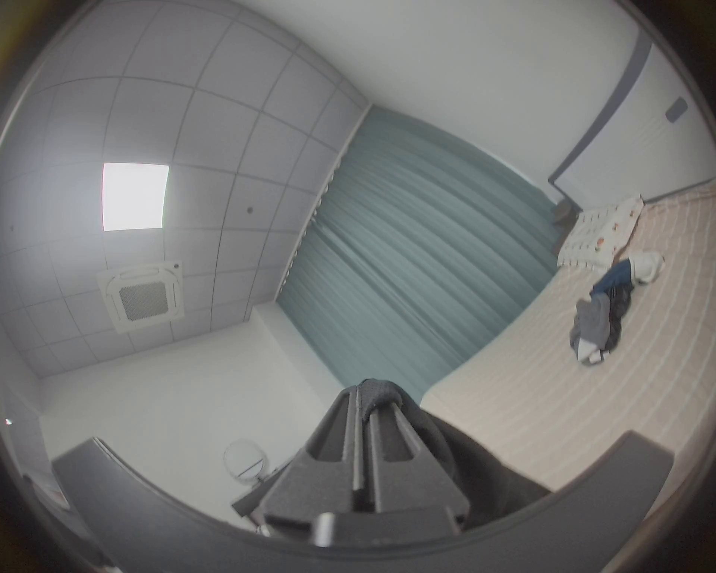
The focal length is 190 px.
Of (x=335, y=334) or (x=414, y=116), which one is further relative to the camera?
(x=335, y=334)

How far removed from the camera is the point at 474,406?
84.0 centimetres

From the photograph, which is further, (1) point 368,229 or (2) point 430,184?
(1) point 368,229

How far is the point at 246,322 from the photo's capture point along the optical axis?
10.404 feet

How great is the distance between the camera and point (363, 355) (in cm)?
247.2

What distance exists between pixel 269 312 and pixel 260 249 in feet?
3.973

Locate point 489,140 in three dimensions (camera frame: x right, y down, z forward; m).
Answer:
(1.068, -1.179, 1.121)

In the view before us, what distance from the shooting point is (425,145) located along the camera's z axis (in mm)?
1637

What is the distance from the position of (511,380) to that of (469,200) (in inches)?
59.51

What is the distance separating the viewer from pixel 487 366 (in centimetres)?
107.1

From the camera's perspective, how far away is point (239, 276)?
2420 mm

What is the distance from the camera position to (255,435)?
197.3 centimetres

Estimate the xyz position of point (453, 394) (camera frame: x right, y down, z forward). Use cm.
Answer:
(68.2, 76.1, 117.0)

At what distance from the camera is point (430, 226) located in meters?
1.781

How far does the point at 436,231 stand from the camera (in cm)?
175.2

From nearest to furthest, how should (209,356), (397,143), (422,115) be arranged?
(422,115)
(397,143)
(209,356)

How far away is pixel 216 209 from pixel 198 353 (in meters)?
2.193

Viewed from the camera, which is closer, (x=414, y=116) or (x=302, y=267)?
(x=414, y=116)

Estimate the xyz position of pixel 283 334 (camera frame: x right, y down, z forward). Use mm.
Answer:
(-1189, 761, 2974)

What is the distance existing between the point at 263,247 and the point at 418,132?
2.316 meters

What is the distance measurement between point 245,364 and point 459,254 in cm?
324.0

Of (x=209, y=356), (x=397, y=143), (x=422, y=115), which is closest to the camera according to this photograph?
(x=422, y=115)

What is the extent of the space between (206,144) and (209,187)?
1.303ft
